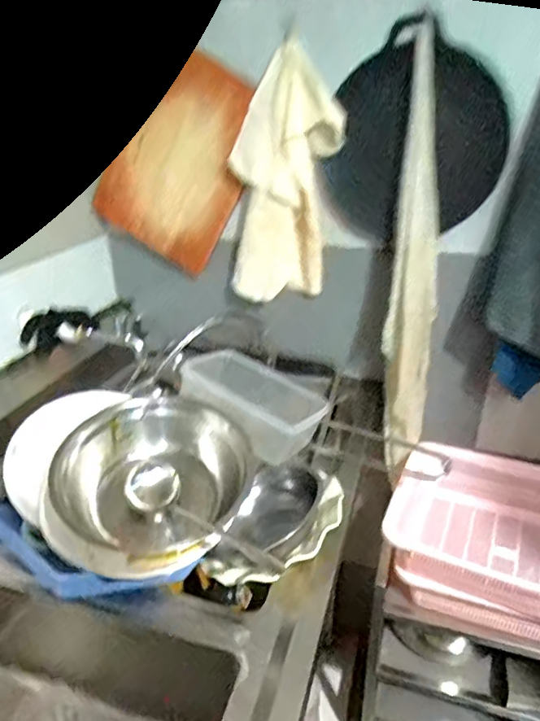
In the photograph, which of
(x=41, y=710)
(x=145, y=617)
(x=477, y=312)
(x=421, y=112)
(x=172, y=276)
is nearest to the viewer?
(x=145, y=617)

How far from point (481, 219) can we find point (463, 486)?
505mm

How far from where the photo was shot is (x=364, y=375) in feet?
3.410

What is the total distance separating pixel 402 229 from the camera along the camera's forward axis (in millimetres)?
839

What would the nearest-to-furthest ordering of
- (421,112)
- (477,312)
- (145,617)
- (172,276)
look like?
(145,617) → (421,112) → (477,312) → (172,276)

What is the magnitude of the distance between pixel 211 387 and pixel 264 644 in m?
0.367

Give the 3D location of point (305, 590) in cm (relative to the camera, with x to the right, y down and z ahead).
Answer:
(4.4, 28.7, 63.8)

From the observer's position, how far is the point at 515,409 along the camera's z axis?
39.17 inches

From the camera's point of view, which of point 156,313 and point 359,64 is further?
point 156,313

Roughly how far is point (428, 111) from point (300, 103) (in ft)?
0.662

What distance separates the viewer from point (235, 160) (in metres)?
0.901

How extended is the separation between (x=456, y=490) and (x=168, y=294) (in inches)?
27.78

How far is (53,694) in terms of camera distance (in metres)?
0.657

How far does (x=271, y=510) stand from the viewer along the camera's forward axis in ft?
2.448

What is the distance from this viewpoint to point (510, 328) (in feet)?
2.742

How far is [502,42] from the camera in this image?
0.916 m

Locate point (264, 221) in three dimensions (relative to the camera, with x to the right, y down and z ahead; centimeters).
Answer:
(-1.0, -25.5, 94.1)

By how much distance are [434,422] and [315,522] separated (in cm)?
54.0

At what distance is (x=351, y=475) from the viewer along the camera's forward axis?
0.848m

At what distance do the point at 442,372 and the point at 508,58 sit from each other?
57.7 centimetres

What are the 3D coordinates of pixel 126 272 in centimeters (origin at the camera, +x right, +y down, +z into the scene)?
(-30.0, -18.5, 107.1)

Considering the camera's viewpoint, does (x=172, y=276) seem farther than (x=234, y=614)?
Yes

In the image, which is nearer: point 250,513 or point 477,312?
point 250,513
